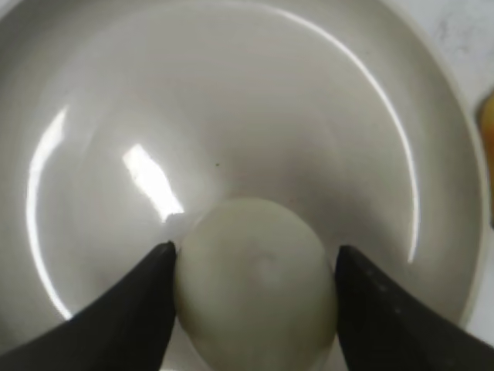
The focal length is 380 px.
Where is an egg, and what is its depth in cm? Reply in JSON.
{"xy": [256, 291], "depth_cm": 9.5}
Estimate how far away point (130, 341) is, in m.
0.080
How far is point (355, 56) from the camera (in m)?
0.180
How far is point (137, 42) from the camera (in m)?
0.169
